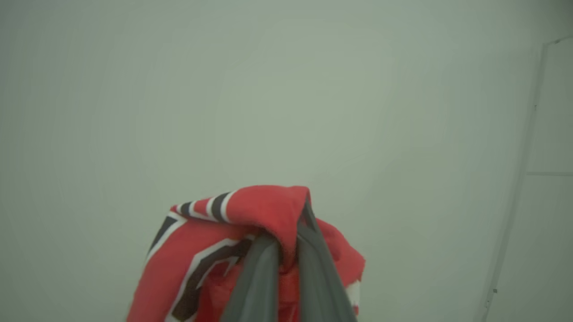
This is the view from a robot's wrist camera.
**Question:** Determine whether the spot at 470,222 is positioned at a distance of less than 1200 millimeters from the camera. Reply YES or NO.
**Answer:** YES

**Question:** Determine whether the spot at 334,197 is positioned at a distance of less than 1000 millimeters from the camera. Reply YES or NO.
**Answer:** YES

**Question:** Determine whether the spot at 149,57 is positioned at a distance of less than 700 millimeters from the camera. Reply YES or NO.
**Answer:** YES

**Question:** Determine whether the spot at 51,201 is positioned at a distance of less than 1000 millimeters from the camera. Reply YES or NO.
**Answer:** YES

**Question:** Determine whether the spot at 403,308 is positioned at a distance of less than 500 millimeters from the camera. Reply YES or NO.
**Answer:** NO

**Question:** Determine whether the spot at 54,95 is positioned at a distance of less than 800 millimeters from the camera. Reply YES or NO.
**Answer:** YES

